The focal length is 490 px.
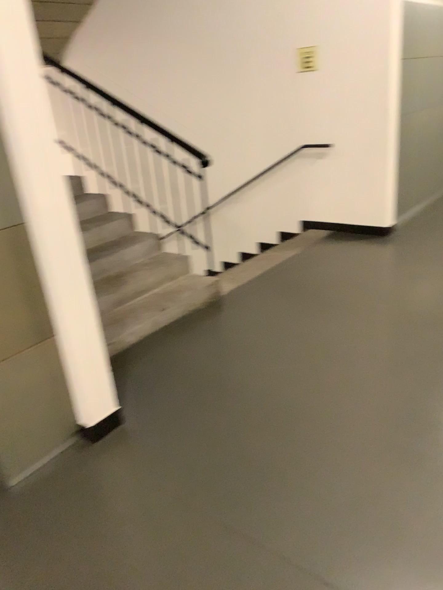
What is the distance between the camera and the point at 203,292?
3.71 metres

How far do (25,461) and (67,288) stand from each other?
78cm

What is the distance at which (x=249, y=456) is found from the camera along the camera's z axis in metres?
2.14

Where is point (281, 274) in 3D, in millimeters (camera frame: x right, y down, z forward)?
(520, -122, 4168)

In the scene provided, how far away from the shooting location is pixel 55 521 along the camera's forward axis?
75.3 inches

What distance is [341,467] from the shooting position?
2020 millimetres

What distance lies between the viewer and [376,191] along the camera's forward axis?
4.80 metres

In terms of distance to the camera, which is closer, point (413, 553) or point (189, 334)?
point (413, 553)

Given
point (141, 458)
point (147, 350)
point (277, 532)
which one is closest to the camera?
point (277, 532)

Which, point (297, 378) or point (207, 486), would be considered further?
point (297, 378)

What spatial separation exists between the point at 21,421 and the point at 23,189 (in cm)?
97

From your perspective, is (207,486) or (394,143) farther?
(394,143)

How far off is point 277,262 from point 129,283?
58.2 inches

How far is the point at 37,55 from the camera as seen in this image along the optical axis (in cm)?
177

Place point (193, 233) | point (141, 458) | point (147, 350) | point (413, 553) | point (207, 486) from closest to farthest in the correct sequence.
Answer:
point (413, 553) < point (207, 486) < point (141, 458) < point (147, 350) < point (193, 233)

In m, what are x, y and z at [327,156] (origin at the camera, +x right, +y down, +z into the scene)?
(1.09, -1.34, 4.96)

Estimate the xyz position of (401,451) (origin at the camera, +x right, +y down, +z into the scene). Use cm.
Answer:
(77, 69, 207)

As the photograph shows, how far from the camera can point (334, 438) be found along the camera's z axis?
2.19 metres

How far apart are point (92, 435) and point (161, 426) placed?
329mm

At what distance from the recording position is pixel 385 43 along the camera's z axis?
427 centimetres

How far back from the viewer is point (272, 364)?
284cm

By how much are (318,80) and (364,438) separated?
369 centimetres

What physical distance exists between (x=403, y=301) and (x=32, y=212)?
2547 mm
